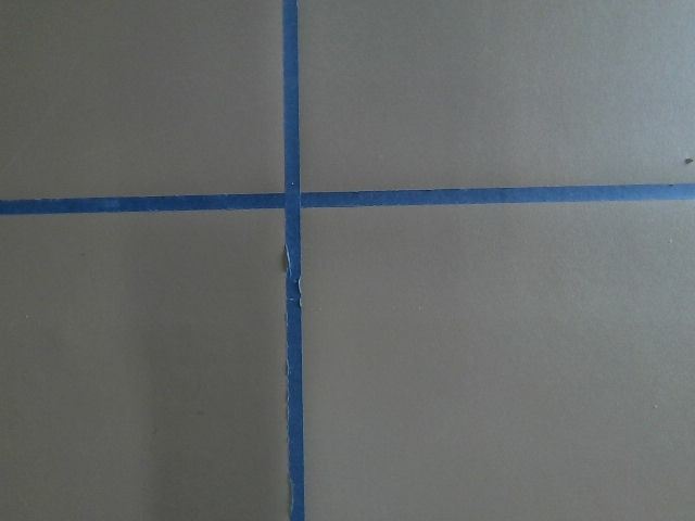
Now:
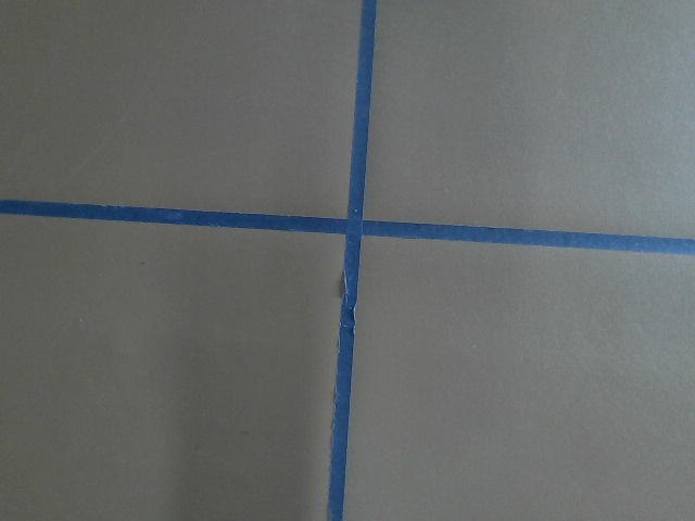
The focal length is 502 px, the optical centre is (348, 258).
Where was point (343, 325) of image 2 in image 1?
[290, 298]
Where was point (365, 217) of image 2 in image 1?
[302, 189]
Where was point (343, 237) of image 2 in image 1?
[282, 211]
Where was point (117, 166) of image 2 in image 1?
[49, 159]
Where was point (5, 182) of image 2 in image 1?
out of view
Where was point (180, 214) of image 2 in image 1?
[117, 201]
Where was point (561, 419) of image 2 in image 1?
[510, 371]
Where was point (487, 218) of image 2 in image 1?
[423, 181]
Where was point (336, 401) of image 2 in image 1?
[288, 373]
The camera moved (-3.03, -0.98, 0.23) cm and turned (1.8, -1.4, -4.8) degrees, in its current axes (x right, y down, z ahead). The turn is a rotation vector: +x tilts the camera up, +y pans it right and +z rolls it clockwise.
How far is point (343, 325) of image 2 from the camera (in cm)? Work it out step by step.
Match in image 1: (290, 298)
Lens distortion: small
With the camera's turn undone = (290, 298) rotated by (-1.8, 1.4, 4.8) degrees = (298, 309)
Parallax in x = 298 − 343 = -45 px
Pixels from centre = 298 − 348 = -50 px
Depth = (focal length × move right − pixels from centre × move ahead) / parallax = (502 × (-3.03) − (-50) × 0.23) / (-45) = (-1521.06 − (-11.5)) / (-45) = -1509.56 / (-45) = 33.5 cm
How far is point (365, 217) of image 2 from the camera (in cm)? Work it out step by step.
Match in image 1: (302, 189)
Lens distortion: small
With the camera's turn undone = (302, 189) rotated by (-1.8, 1.4, 4.8) degrees = (320, 202)
Parallax in x = 320 − 365 = -45 px
Pixels from centre = 320 − 348 = -28 px
Depth = (focal length × move right − pixels from centre × move ahead) / parallax = (502 × (-3.03) − (-28) × 0.23) / (-45) = (-1521.06 − (-6.44)) / (-45) = -1514.62 / (-45) = 33.7 cm
